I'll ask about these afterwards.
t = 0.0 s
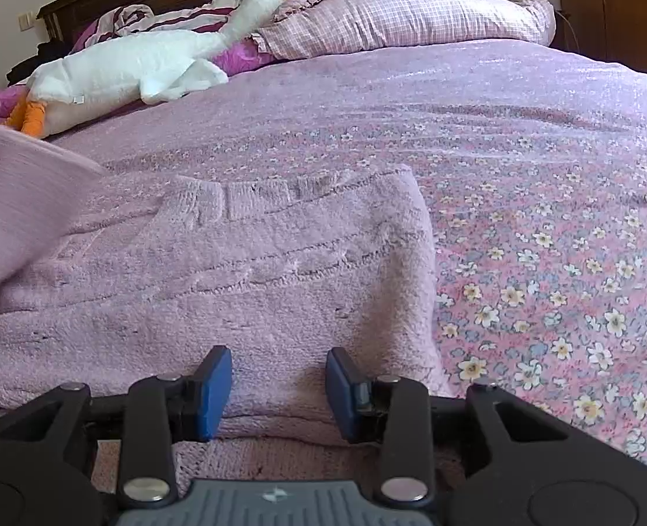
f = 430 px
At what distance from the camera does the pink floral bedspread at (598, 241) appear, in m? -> 0.205 m
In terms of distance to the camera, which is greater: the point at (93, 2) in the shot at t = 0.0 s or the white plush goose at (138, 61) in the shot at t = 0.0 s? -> the point at (93, 2) in the shot at t = 0.0 s
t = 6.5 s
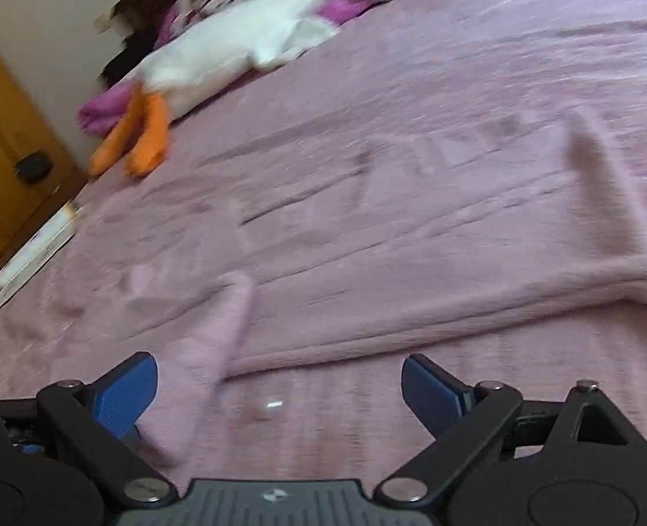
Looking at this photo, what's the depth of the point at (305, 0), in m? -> 1.039 m
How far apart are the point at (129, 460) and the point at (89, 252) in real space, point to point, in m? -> 0.651 m
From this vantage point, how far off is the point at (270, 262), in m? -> 0.310 m
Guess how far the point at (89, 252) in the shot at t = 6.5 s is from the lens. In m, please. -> 0.617 m
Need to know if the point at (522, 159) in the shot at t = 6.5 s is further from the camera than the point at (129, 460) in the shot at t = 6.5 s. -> yes
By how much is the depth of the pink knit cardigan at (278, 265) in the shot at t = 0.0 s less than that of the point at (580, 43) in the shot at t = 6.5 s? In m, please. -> 0.160 m
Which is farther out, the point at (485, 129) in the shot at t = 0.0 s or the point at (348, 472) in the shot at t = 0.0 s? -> the point at (485, 129) in the shot at t = 0.0 s
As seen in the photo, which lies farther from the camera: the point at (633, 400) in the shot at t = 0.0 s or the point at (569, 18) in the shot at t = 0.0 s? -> the point at (569, 18) in the shot at t = 0.0 s
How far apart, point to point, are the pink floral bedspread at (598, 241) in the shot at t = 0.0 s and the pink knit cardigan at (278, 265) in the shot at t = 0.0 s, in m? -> 0.173 m
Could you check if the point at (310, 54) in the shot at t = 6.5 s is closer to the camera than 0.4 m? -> no
